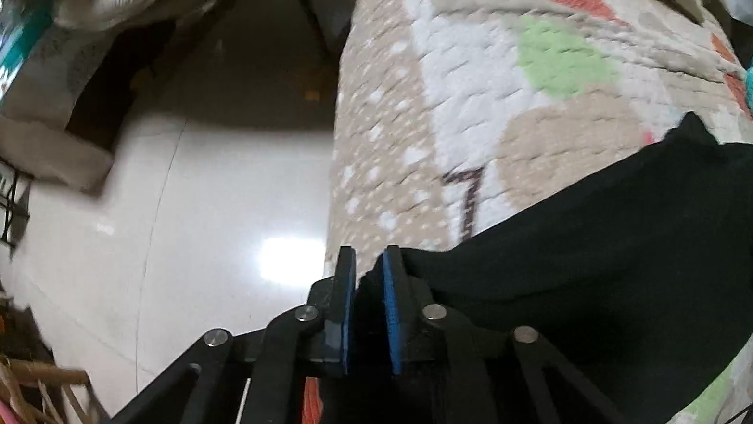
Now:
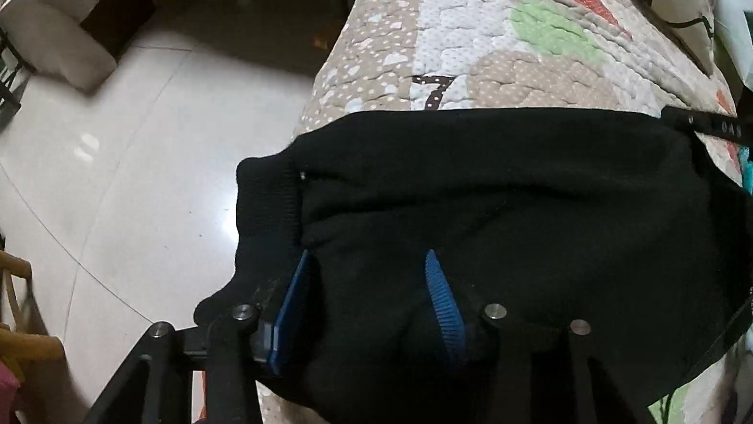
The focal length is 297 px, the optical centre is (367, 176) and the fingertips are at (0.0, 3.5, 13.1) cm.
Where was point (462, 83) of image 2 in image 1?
[493, 173]
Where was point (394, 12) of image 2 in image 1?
[394, 86]
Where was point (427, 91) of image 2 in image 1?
[460, 193]
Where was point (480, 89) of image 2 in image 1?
[512, 174]
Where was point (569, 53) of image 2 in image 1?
[585, 84]
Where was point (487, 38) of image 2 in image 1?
[503, 102]
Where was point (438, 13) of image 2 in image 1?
[444, 80]
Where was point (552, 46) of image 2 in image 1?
[568, 84]
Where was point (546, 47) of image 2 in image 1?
[564, 88]
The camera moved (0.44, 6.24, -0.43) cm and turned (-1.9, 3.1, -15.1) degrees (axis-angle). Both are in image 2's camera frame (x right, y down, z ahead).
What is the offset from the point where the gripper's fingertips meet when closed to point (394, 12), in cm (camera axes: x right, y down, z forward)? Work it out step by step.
Same point in image 1: (394, 86)
Lens distortion: too large to triangulate
Estimated depth ≈ 20.2 cm
Right of the camera ≈ 2.0 cm
Down from the camera ≈ -12.5 cm
Offset = (right, down, depth) - fingertips = (2.0, -12.5, 20.2) - (0.0, 3.5, 13.1) = (2.0, -16.0, 7.1) cm
Between the fingers? no
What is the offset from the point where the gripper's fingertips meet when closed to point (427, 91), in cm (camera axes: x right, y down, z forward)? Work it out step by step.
Same point in image 1: (460, 193)
Lens distortion: small
Corrected for the turn = (460, 193) rotated by (1.9, -3.1, 15.1) degrees = (436, 204)
Disparity in y = 204 - 91 = 113 px
Pixels from centre = 204 - 176 = 28 px
Depth = (focal length · move down - pixels from centre · move ahead) / disparity = (297 · 6.24 - 28 · (-0.43)) / 113 = (1853.28 - (-12.04)) / 113 = 1865.32 / 113 = 16.5 cm
Right of the camera ≈ 3.4 cm
Down from the camera ≈ -5.0 cm
Offset = (right, down, depth) - fingertips = (3.4, -5.0, 16.5) - (0.0, 3.5, 13.1) = (3.4, -8.5, 3.4) cm
Between the fingers? no
